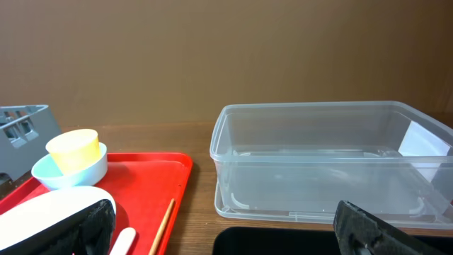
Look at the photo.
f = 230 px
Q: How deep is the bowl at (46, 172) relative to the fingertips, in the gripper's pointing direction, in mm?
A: 246
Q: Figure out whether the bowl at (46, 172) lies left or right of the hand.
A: left
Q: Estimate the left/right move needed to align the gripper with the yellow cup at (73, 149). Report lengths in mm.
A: left: 241
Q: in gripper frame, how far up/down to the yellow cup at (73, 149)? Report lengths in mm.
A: down: 111
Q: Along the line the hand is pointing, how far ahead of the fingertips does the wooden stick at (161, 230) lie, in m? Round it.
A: 0.15
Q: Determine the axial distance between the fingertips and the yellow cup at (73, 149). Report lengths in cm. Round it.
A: 24
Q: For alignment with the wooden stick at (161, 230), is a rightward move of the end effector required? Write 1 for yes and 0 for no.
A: 0
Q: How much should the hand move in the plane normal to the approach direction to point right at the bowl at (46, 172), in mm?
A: left: 306 / down: 161
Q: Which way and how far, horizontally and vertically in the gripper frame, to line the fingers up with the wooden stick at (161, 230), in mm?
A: left: 87 / down: 184
